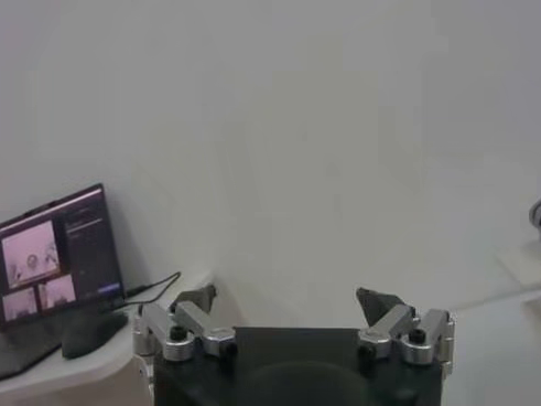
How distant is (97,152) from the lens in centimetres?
79.0

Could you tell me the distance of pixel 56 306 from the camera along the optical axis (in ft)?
2.631

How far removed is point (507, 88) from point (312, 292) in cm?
49.6

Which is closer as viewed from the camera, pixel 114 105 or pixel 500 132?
pixel 500 132

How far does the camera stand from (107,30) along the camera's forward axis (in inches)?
29.39

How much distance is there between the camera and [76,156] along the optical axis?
0.803 metres

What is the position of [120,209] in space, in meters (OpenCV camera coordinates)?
(-0.327, 0.013, 0.793)

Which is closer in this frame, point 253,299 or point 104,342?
point 104,342

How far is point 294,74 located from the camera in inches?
26.43

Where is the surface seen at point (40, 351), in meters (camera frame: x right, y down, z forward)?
(-0.364, 0.233, 0.569)

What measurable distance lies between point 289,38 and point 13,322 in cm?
87.8

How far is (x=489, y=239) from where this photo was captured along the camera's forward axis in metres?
0.631

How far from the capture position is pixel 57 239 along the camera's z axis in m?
0.809

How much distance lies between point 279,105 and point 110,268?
1.596 feet

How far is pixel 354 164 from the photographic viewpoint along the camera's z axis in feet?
2.192

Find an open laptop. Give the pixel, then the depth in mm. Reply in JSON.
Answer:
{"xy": [50, 263], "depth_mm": 814}

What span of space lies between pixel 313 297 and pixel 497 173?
0.399m

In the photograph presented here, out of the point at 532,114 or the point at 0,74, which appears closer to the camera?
the point at 532,114
